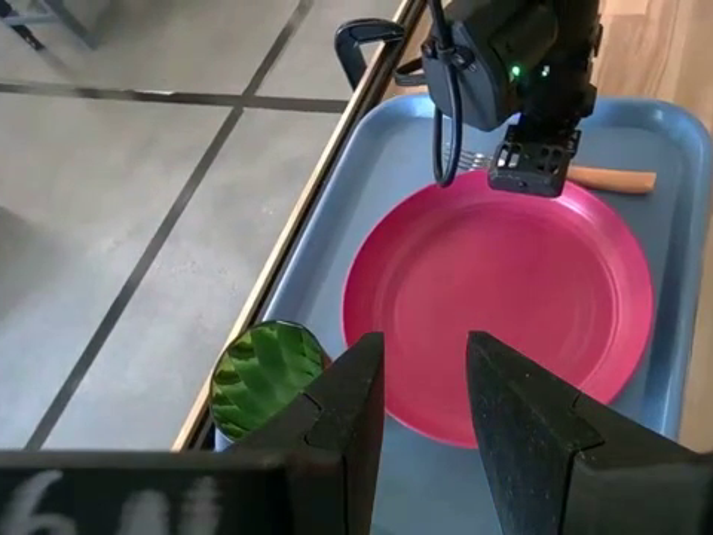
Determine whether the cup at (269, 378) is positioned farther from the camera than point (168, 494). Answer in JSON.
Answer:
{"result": true}
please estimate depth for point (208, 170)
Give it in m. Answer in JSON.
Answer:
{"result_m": 2.08}
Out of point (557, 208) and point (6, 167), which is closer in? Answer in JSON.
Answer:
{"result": "point (557, 208)"}
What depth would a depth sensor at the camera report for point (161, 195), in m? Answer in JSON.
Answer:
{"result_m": 2.11}
